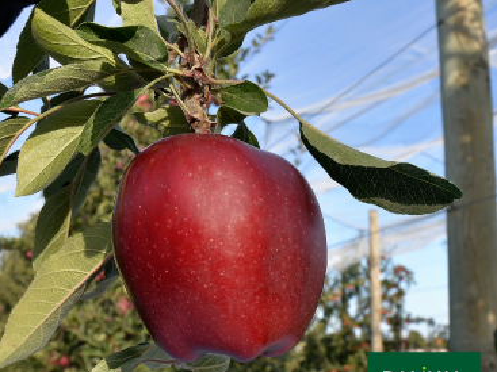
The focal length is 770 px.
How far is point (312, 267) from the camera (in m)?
0.290
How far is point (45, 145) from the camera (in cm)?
29.3
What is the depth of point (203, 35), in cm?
29.2
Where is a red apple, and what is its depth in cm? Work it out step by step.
Position in the image: (218, 248)
Endpoints: (161, 142), (278, 353)
Size in the image = √((278 - 161)² + (353 - 142)²) = 241 px
Real size ≈ 8.9 cm
Depth = focal length · real size / size in the image = 770 · 8.9 / 241 = 28.4 cm
